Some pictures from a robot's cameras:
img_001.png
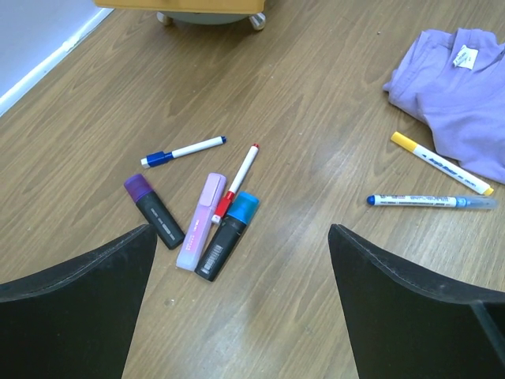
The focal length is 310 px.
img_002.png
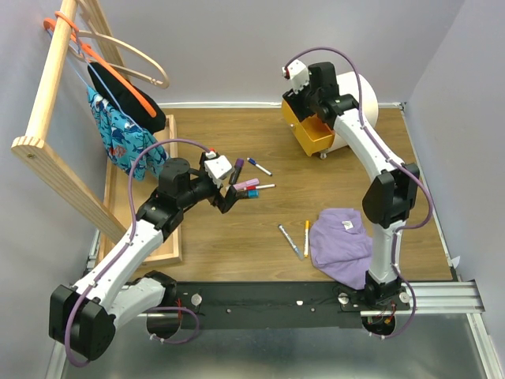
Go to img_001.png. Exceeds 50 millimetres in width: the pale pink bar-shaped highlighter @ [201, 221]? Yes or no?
no
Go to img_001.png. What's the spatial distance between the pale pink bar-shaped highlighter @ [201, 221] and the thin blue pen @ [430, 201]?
256 millimetres
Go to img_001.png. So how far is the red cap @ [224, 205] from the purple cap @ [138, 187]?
111 millimetres
